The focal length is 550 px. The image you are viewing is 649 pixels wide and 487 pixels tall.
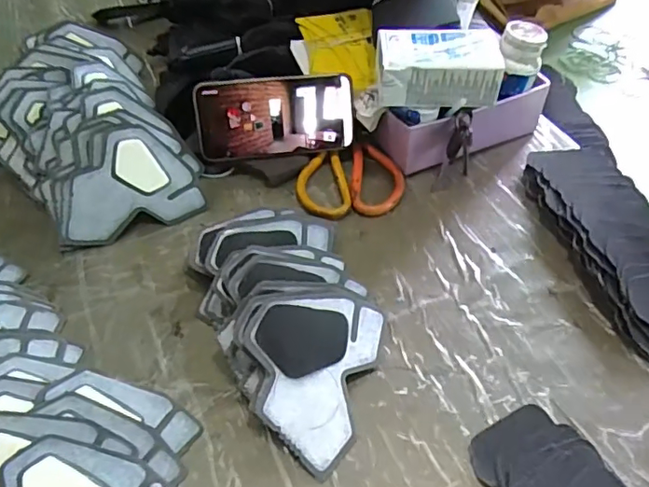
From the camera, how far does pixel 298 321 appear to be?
407mm

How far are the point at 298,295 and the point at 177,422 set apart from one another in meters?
0.126

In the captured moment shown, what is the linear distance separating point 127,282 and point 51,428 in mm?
151

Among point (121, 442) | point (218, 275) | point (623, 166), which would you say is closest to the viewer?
point (121, 442)

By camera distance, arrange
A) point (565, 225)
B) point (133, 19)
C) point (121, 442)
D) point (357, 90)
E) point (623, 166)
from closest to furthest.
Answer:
1. point (121, 442)
2. point (565, 225)
3. point (357, 90)
4. point (623, 166)
5. point (133, 19)

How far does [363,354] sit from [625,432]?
18.8cm

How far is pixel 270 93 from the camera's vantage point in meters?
0.548

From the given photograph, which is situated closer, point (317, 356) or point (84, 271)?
point (317, 356)

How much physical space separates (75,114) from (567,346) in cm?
49.4

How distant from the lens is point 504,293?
1.533 feet

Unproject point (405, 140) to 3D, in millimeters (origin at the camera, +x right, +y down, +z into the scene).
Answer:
(78, -99, 533)

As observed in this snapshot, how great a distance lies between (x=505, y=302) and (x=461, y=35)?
0.248m

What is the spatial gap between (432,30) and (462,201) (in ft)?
0.535

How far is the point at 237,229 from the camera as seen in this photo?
1.557ft

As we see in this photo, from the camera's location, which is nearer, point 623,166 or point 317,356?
point 317,356

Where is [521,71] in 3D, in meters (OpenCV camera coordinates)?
(0.190, -0.166, 0.536)

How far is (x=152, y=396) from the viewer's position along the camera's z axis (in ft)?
1.345

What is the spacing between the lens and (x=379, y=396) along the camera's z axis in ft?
1.343

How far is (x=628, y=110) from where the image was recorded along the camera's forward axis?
2.291 feet

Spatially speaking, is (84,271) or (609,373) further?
(84,271)

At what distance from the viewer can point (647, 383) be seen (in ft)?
1.338

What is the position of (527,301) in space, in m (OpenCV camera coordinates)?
(0.169, 0.048, 0.461)

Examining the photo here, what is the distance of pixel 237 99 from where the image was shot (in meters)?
0.549
